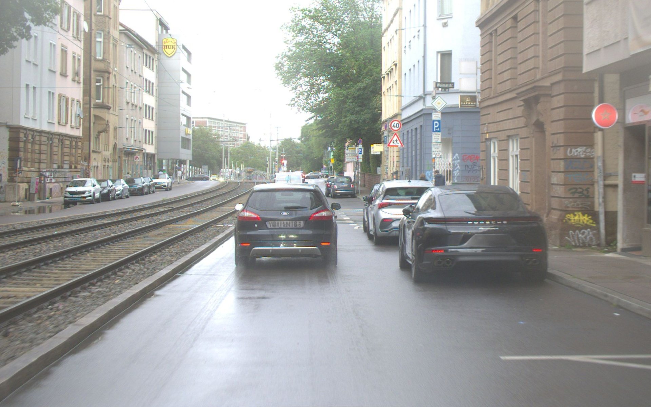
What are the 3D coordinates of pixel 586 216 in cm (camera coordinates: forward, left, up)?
(2586, -585, -37)

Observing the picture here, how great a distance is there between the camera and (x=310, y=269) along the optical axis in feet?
64.2

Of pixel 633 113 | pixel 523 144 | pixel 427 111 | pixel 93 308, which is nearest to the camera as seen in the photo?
pixel 93 308

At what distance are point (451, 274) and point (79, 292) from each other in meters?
5.10

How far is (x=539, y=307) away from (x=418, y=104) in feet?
170

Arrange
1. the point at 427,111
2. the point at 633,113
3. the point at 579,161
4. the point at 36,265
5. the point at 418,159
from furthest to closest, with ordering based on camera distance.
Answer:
the point at 418,159, the point at 427,111, the point at 579,161, the point at 633,113, the point at 36,265

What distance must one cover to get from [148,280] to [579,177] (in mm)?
12581

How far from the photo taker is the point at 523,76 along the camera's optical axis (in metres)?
32.8

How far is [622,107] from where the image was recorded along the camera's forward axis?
25.8 metres

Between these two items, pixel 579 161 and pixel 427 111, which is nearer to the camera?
pixel 579 161

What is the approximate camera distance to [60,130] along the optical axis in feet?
251

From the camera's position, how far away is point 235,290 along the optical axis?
15.6 metres

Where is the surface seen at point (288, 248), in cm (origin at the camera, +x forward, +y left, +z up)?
(1913, 58, -80)

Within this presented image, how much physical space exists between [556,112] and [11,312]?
55.7ft

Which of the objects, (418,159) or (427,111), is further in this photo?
(418,159)

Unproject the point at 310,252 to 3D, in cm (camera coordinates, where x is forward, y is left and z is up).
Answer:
(1916, 21, -86)

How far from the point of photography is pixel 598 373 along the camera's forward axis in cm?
914

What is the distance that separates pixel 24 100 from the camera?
69.2m

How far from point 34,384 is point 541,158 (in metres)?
22.4

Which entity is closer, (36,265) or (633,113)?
(36,265)

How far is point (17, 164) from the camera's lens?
69.4 metres

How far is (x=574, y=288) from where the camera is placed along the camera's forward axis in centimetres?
1610

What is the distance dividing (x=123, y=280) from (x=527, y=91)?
17.4 meters
